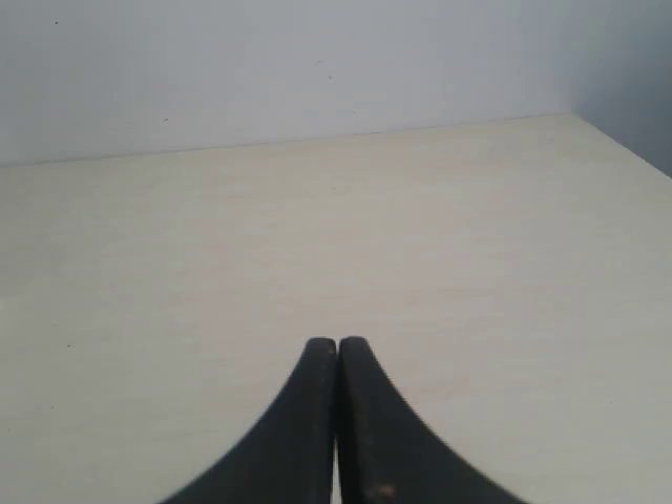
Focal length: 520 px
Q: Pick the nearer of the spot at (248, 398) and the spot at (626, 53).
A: The spot at (248, 398).
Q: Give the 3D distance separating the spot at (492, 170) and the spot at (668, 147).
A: ~0.329 m.
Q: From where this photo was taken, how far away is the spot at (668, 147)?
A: ~0.713 m.
